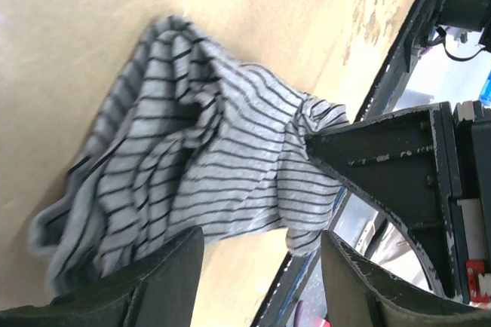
1. sideways move needed to align with the striped cloth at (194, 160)? A rough figure will do.
Left: 27 millimeters.
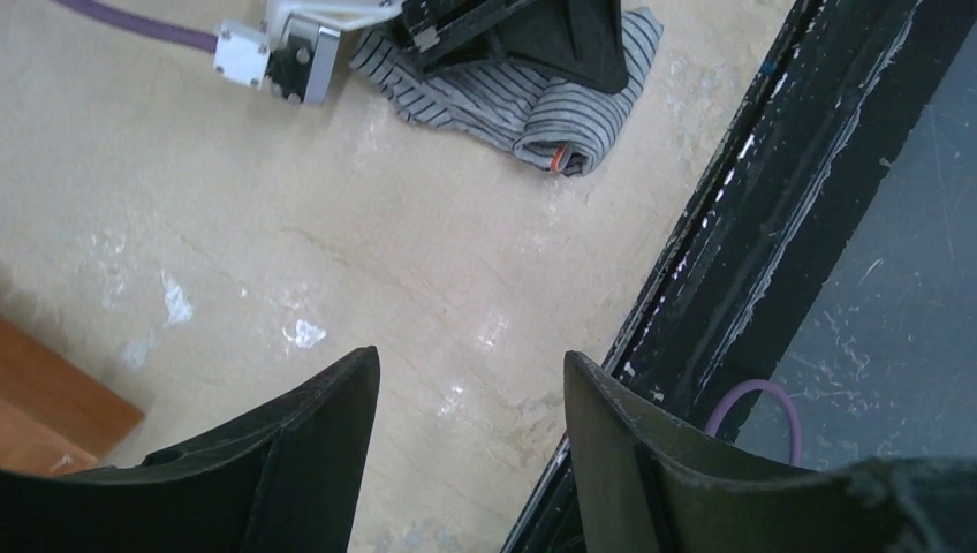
2. sideways move needed to align with the striped cloth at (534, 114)? A rough figure will do.
Right: 29 millimeters.
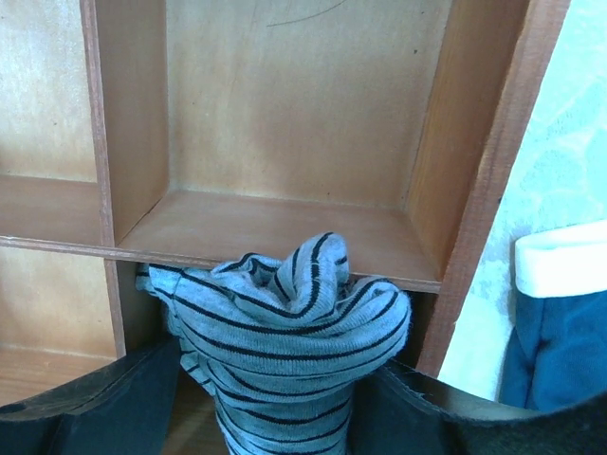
3. sideways move needed to align with the navy garment at (580, 340)? A rough figure will do.
Right: 115 millimeters.
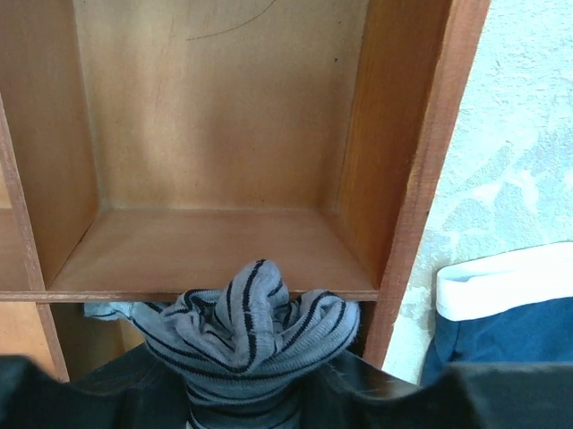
4. sideways move needed to align with the navy garment at (528, 301)? A rough figure will do.
Right: 105 millimeters.
